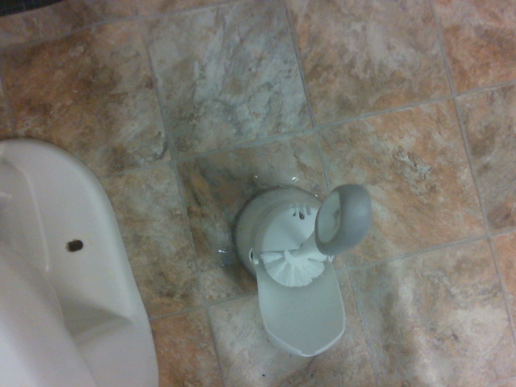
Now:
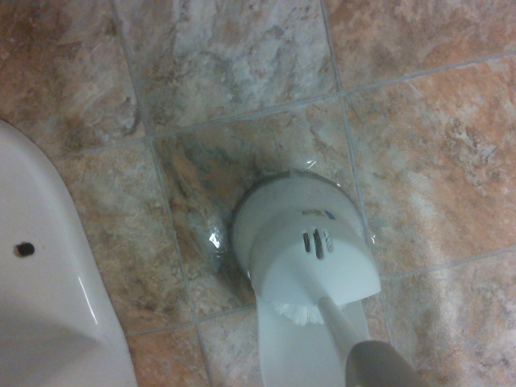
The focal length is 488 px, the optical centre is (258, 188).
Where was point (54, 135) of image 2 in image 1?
[102, 160]
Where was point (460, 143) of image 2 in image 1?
[404, 164]
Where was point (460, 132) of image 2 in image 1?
[403, 156]
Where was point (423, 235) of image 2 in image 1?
[382, 234]
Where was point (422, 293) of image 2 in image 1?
[383, 280]
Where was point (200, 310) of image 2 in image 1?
[210, 296]
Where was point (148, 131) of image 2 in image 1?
[173, 156]
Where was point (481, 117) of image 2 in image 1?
[418, 145]
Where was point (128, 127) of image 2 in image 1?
[158, 154]
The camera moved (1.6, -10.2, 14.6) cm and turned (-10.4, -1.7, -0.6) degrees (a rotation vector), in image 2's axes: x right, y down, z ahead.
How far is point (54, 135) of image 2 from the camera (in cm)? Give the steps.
Match in image 1: (102, 160)
Lens distortion: small
With the camera's turn undone = (102, 160) rotated by (10.4, 1.7, 0.6) degrees = (115, 68)
Parallax in y = 68 - 135 = -67 px
Pixels from centre = 68 - 188 = -120 px
Depth = (focal length · move down - pixels from centre · move ahead) / parallax = (488 · (-10.2) - (-120) · 14.6) / (-67) = (-4977.6 - (-1752)) / (-67) = -3225.6 / (-67) = 48.1 cm
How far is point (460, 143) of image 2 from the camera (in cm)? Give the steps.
Match in image 1: (404, 164)
Lens distortion: small
With the camera's turn undone = (404, 164) rotated by (10.4, 1.7, 0.6) degrees = (425, 74)
Parallax in y = 74 - 143 = -69 px
Pixels from centre = 74 - 188 = -114 px
Depth = (focal length · move down - pixels from centre · move ahead) / parallax = (488 · (-10.2) - (-114) · 14.6) / (-69) = (-4977.6 - (-1664.4)) / (-69) = -3313.2 / (-69) = 48.0 cm
